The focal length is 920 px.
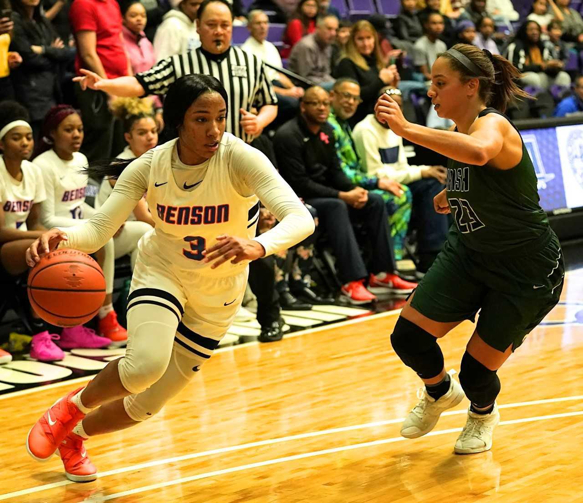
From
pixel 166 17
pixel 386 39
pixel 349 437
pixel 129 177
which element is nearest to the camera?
pixel 129 177

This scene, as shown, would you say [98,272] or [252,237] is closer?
[252,237]

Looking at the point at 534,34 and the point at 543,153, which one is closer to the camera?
the point at 543,153

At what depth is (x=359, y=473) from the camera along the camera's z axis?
160 inches

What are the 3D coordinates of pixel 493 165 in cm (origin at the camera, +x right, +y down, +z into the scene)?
(85, -36, 385)

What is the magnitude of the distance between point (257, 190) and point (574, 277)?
589 centimetres

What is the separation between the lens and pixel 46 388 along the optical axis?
18.6ft

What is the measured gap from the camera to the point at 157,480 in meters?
4.05

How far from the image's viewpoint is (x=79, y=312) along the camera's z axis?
4.43 metres

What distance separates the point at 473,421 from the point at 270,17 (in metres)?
8.60

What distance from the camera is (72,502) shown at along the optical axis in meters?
3.79

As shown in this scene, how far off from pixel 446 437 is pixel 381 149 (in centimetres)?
473

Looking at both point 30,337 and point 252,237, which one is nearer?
point 252,237

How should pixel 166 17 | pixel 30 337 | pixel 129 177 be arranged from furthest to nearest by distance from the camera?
pixel 166 17 > pixel 30 337 > pixel 129 177

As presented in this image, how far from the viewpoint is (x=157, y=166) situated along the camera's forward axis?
3840 mm

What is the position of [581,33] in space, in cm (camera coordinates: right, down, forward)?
(486, -367, 1537)

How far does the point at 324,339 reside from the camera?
6.86m

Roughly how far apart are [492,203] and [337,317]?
12.4ft

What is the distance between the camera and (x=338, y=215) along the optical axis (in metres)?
8.04

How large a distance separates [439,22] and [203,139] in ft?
28.1

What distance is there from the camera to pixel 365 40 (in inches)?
381

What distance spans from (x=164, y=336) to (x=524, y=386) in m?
2.51

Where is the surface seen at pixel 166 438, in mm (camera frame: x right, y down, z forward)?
(-635, 952, 4668)
